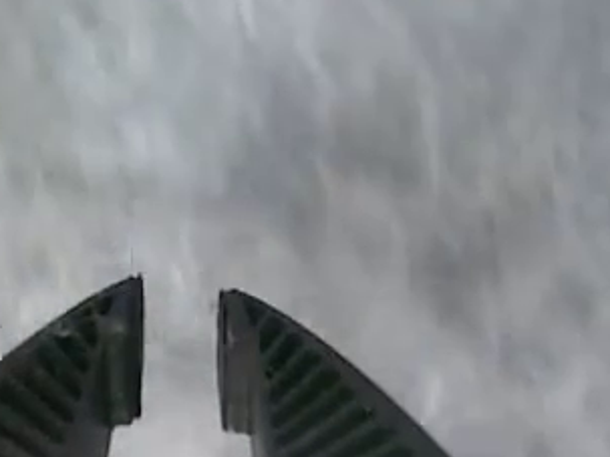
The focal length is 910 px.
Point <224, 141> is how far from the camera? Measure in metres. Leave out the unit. 0.140
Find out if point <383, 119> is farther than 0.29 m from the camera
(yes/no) No.
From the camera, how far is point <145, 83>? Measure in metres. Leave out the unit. 0.136
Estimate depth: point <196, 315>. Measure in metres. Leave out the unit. 0.148
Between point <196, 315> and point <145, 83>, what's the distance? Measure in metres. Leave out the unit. 0.039
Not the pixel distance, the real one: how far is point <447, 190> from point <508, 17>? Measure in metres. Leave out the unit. 0.029
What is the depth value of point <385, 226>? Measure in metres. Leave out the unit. 0.148
